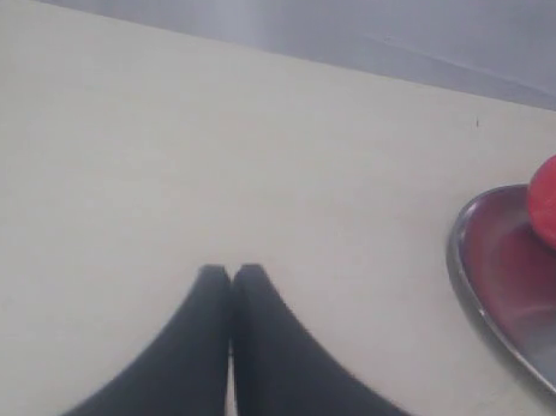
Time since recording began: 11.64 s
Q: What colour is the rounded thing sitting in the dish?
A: The rounded thing in the dish is red.
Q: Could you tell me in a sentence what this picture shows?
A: Two dark gripper fingers reach over a pale, mostly bare surface, with a rounded red object on a shiny metal dish partly in view at the right.
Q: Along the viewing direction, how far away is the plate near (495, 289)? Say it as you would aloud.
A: forty centimetres
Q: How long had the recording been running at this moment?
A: The recording had been running for 11.64 s.
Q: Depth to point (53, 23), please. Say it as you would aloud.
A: sixty-one centimetres
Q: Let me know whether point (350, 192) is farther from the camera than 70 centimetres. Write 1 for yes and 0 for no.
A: 0
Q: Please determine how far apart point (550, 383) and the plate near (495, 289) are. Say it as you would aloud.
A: seven centimetres
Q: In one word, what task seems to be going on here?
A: Unclear
